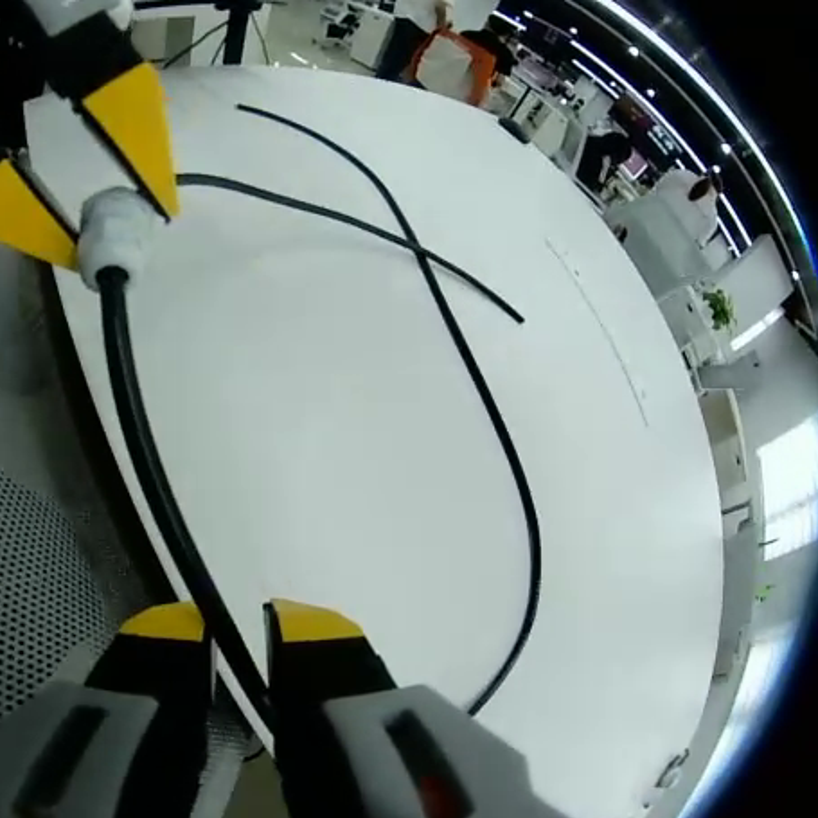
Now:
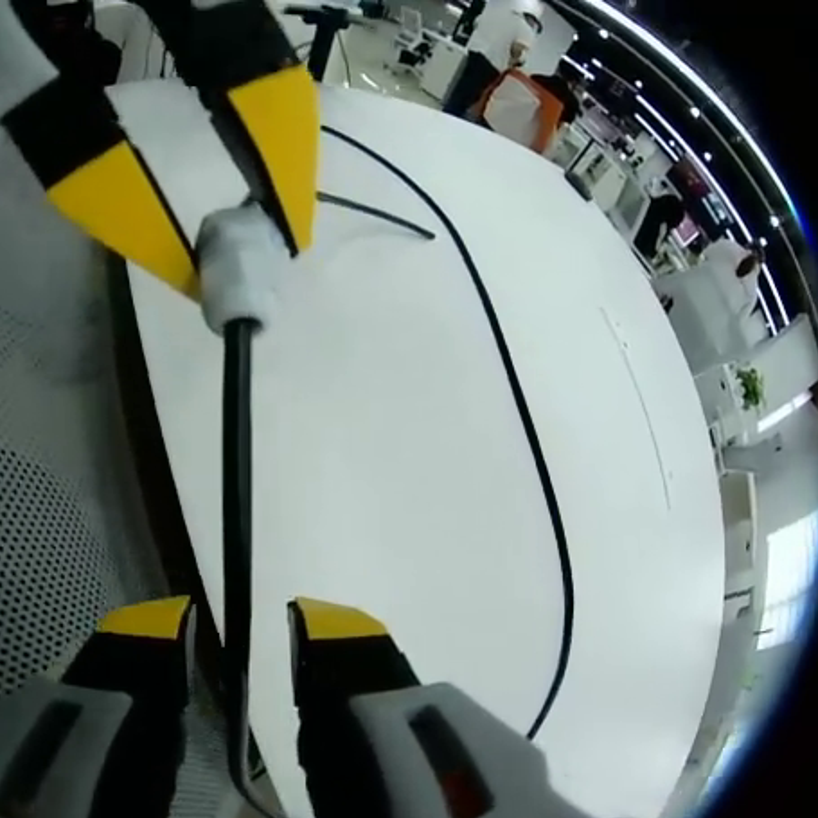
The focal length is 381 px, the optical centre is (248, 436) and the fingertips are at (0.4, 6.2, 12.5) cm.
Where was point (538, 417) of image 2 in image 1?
[481, 357]
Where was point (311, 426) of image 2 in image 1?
[245, 399]
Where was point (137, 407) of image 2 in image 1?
[80, 405]
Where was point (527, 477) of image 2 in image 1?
[475, 417]
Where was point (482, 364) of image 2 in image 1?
[417, 312]
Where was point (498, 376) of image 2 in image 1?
[436, 323]
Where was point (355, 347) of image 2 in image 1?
[284, 317]
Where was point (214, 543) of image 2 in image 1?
[153, 526]
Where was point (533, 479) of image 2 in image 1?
[481, 419]
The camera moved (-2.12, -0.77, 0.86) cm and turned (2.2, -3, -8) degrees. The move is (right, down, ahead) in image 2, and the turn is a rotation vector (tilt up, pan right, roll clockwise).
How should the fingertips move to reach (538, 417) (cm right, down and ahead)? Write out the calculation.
Match in image 1: (481, 357)
Lens distortion: too large to triangulate
Estimated depth ≈ 23.4 cm
Right of the camera ≈ 22.7 cm
Down from the camera ≈ -1.4 cm
From the fingertips = (right, down, depth) - fingertips = (22.7, -1.4, 23.4) - (0.4, 6.2, 12.5) = (22.3, -7.6, 10.9) cm
Between the fingers? no
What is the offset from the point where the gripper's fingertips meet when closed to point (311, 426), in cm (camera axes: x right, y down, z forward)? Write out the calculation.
Match in image 1: (245, 399)
Lens distortion: small
With the camera's turn undone = (245, 399) rotated by (-2.2, 3, 8) degrees = (269, 415)
Disparity in x = 269 - 311 = -42 px
Pixels from centre = 269 - 248 = 21 px
Depth = (focal length · move right - pixels from centre · move ahead) / disparity = (381 · (-2.12) - 21 · 0.86) / (-42) = (-807.72 - 18.06) / (-42) = -825.78 / (-42) = 19.7 cm
Right of the camera = (x - centre x) · depth / focal length = (311 - 248) · 19.7 / 381 = 3.3 cm
Down from the camera = (y - centre y) · depth / focal length = (426 - 436) · 19.7 / 381 = -0.5 cm
From the fingertips = (right, down, depth) - fingertips = (3.3, -0.5, 19.7) - (0.4, 6.2, 12.5) = (2.9, -6.7, 7.2) cm
Between the fingers? no
